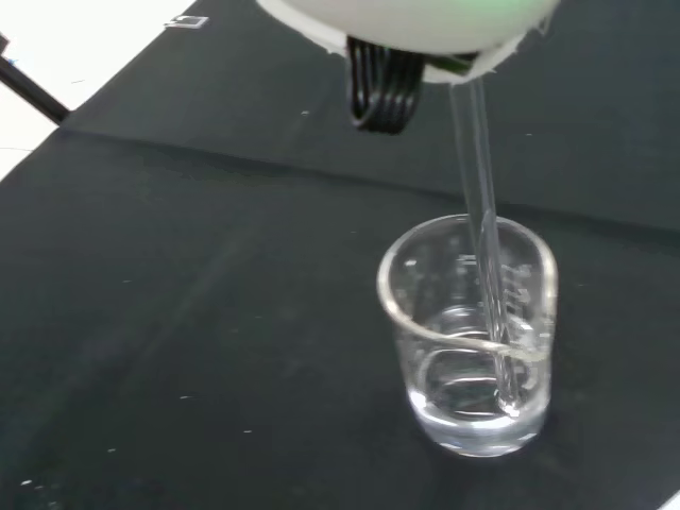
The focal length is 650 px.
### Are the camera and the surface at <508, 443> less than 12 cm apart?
No

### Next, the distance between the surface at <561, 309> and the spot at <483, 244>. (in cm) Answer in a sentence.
Going straight from the surface at <561, 309> to the spot at <483, 244> covers 9.4 cm.

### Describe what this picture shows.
A clear glass rod reaches down from a white gripper into a small glass beaker holding some clear liquid on a black surface.

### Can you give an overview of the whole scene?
A small glass beaker with a little clear liquid stands on a dark, slightly marked surface, with a clear rod dipping into it. Part of a white device with a bundle of black cable hangs in at the top. A bright white area is visible beyond the surface in the upper left corner.

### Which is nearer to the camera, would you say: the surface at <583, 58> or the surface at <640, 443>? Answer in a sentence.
Of the surface at <640, 443> and the surface at <583, 58>, the one nearer the lens is the surface at <640, 443>.

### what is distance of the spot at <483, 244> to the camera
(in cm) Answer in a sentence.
The spot at <483, 244> has a depth from the camera of 28.4 cm.

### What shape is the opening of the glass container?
It is round, with a small pouring lip.

